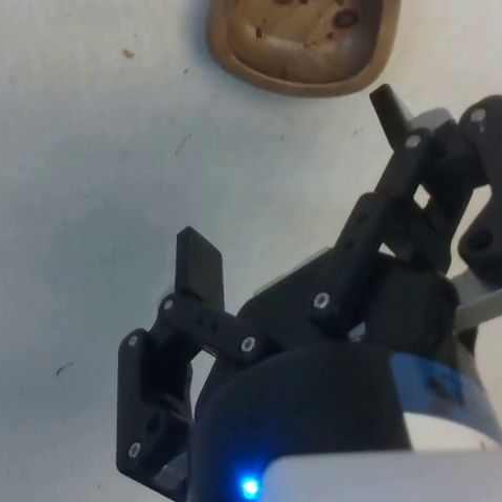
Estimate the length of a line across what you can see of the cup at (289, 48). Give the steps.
Real size ≈ 7.5 cm
Endpoints: (209, 48), (391, 48)
Size in the image = 391 − 209 = 182 px
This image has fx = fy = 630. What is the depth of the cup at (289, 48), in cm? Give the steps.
Depth = focal length × real size ÷ size in the image = 630 × 7.5 ÷ 182 = 26.0 cm
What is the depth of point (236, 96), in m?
0.29
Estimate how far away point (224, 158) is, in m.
0.31
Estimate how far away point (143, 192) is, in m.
0.32
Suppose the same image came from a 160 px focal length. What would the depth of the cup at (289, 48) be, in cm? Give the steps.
Depth = focal length × real size ÷ size in the image = 160 × 7.5 ÷ 182 = 6.6 cm
